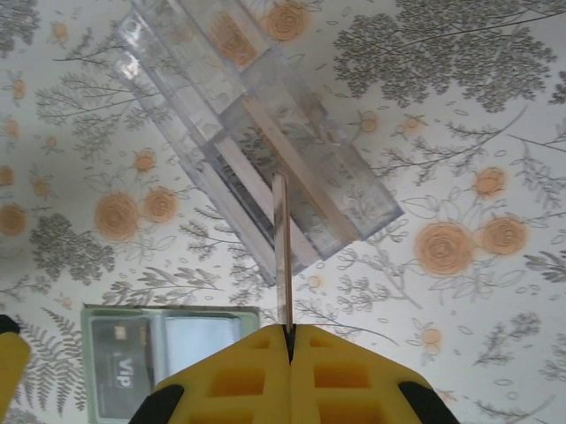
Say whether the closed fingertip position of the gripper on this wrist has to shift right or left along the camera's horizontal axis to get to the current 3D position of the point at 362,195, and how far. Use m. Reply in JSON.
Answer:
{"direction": "right", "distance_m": 0.055}

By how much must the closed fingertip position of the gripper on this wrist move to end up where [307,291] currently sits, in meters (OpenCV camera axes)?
(0.016, 0.026, 0.173)

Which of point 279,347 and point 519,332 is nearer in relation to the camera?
point 279,347

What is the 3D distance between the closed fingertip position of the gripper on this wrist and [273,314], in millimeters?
186

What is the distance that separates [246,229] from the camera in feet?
0.88

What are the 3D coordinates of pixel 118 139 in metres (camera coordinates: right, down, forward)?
(-0.139, -0.060, 0.285)

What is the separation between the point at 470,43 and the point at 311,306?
220mm

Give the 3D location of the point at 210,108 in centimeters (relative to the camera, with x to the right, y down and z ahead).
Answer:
(-5.8, -8.1, 26.9)

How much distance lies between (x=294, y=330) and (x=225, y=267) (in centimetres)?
19.8

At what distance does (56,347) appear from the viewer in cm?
31.0

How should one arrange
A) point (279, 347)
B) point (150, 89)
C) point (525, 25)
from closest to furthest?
1. point (279, 347)
2. point (525, 25)
3. point (150, 89)

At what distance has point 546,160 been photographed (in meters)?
0.23

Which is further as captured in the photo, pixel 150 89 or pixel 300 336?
pixel 150 89

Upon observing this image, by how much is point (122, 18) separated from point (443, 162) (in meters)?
0.28

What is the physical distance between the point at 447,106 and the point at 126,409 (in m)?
0.35

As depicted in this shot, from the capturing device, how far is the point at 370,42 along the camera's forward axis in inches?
9.71

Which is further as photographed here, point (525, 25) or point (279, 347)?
point (525, 25)

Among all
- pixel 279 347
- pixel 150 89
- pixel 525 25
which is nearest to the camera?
pixel 279 347

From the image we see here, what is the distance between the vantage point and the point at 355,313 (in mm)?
261

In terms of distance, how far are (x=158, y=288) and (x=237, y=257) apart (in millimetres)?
75

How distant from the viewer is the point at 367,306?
0.26 metres

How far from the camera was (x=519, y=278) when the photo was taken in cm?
24.0

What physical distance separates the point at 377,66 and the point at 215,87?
0.401ft

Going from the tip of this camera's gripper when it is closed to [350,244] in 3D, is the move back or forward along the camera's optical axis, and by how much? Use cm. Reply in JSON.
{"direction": "forward", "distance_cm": 16.8}

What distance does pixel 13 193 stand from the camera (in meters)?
0.31

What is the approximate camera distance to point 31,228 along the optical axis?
1.004 feet

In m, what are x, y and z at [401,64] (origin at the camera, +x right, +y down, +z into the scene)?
(0.082, -0.105, 0.244)
